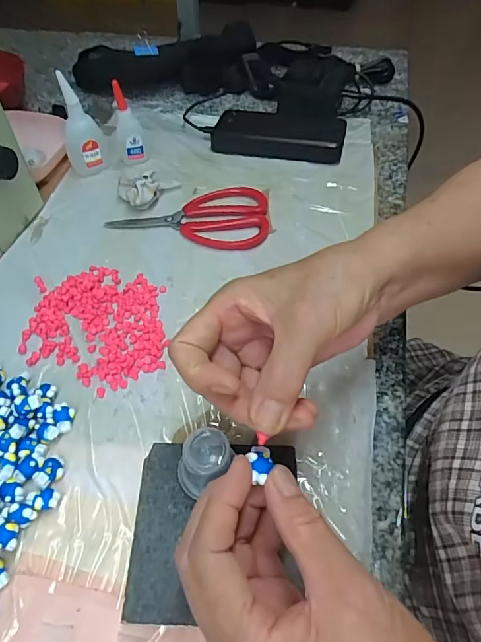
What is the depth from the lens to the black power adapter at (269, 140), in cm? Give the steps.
Edge pixels: (211, 133), (343, 144)
Actual size across the line of sight ≈ 16.2 cm
Size in pixels = √((343 − 211)² + (144 − 133)²) = 132 px
Focal length ≈ 430 px
Distance = focal length × actual size / size in pixels = 430 × 16.2 / 132 = 52.8 cm
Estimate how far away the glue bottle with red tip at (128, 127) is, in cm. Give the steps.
Edge pixels: (115, 79), (137, 164)
Actual size across the line of sight ≈ 10.0 cm
Size in pixels = √((137 − 115)² + (164 − 79)²) = 88 px
Distance = focal length × actual size / size in pixels = 430 × 10.0 / 88 = 48.9 cm
